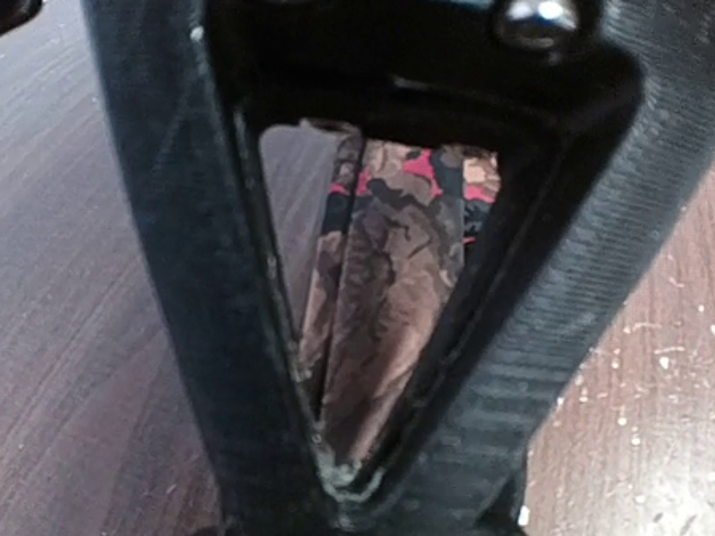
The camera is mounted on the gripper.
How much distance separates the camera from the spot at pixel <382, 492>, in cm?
Around 4.8 centimetres

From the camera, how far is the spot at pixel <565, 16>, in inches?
Around 1.5 inches

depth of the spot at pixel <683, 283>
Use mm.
Around 144 millimetres

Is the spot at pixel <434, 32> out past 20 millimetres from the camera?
Yes

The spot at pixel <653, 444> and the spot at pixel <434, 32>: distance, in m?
Around 0.112 metres

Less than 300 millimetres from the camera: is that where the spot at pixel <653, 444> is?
Yes

